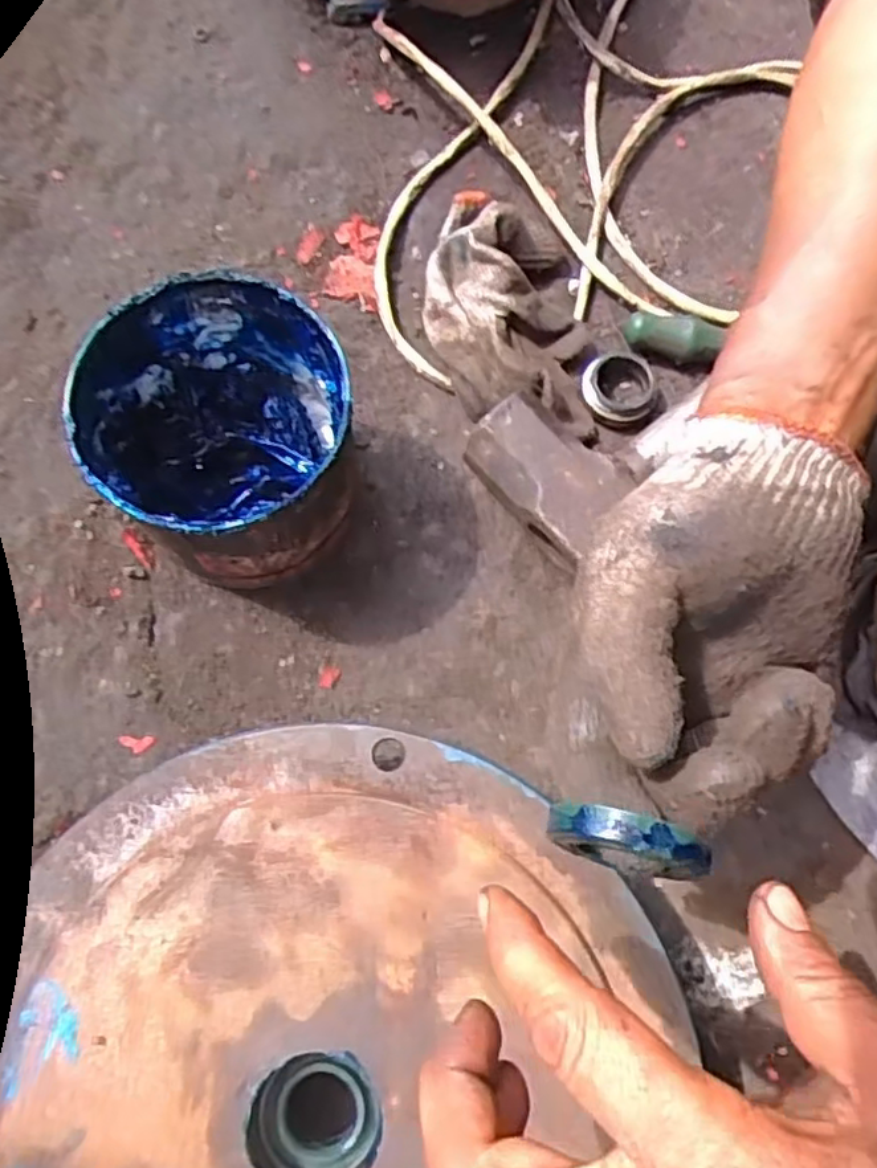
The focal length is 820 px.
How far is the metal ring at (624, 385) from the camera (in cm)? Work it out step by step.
Edge pixels: (580, 389), (658, 389)
Actual size ≈ 4.3 cm
Size in pixels = 658 − 580 = 78 px
Depth = focal length × actual size ÷ size in pixels = 820 × 4.3 ÷ 78 = 45.2 cm
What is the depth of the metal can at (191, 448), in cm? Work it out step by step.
Edge pixels: (221, 268), (221, 587)
Actual size ≈ 15.5 cm
Size in pixels = 587 − 268 = 319 px
Depth = focal length × actual size ÷ size in pixels = 820 × 15.5 ÷ 319 = 39.8 cm
